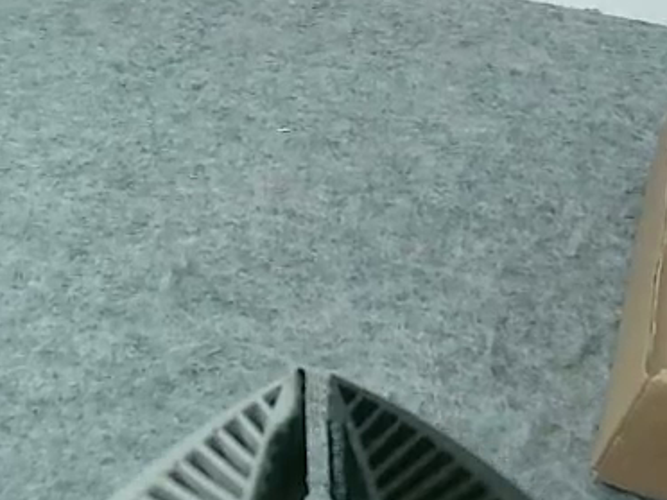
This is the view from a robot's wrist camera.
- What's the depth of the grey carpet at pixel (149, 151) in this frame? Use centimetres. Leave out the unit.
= 33.2
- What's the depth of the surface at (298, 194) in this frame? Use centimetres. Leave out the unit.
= 32.1
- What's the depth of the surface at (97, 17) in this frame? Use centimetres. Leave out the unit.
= 39.8
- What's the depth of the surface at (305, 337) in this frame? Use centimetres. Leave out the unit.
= 27.7
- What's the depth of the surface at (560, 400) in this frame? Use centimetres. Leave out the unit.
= 26.8
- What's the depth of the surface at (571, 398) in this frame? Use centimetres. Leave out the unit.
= 26.9
